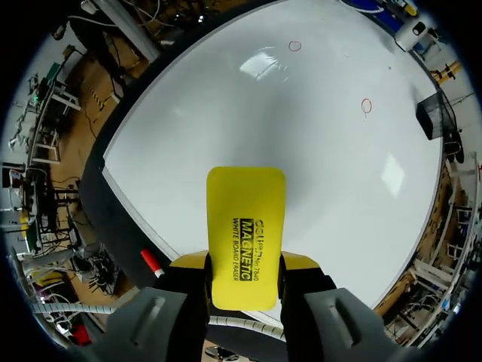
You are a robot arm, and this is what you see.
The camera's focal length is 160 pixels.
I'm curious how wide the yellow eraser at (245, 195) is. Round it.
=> 0.05 meters
